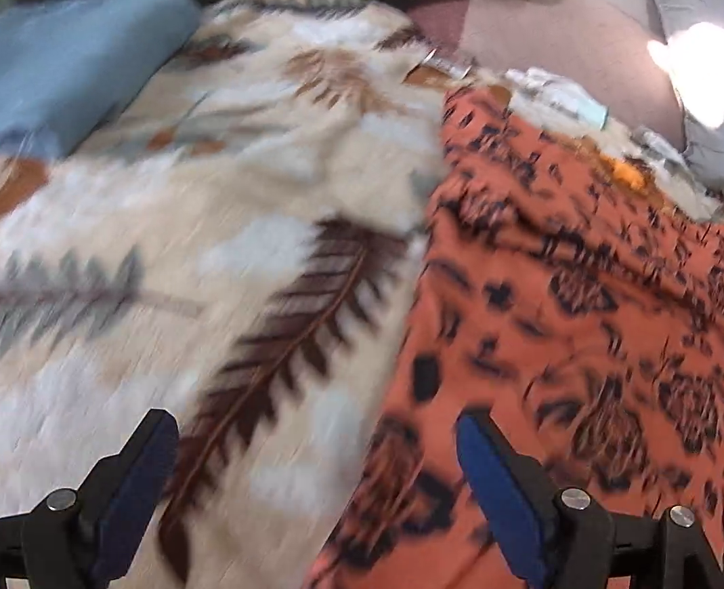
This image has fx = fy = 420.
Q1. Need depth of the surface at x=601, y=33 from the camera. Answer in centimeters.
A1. 49.8 centimeters

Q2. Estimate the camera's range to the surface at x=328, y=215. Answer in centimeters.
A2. 25.0 centimeters

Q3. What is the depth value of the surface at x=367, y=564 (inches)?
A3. 5.4 inches

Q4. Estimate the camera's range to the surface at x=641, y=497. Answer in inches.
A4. 6.9 inches

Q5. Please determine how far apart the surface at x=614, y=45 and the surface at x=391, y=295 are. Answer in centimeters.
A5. 64.7 centimeters

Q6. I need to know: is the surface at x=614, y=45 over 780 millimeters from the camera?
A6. no

